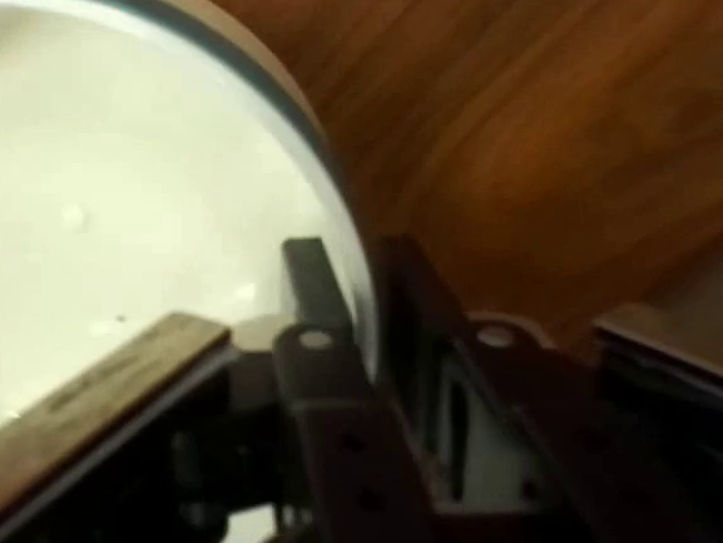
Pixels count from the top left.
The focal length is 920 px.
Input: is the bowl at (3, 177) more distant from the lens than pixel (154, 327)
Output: yes
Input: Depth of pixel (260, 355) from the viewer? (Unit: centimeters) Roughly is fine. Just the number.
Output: 12
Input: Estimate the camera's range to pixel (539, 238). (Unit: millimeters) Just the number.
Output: 212
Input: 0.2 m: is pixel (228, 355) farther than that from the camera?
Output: no
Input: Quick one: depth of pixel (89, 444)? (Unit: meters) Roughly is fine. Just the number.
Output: 0.10
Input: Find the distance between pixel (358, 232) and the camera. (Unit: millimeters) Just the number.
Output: 147
